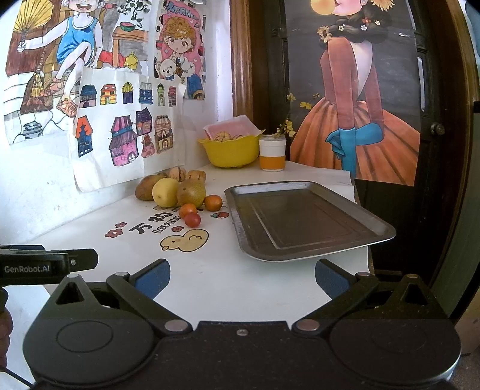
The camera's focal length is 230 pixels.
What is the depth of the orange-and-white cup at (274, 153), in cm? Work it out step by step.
Actual size ≈ 7.6 cm
Opposite edges: (259, 153), (285, 153)
Size in the image = 285 - 259 = 26 px
Depth = focal length × actual size / size in the image = 230 × 7.6 / 26 = 67.2 cm
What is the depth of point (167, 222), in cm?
35.2
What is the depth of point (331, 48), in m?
0.717
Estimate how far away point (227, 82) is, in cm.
75.0
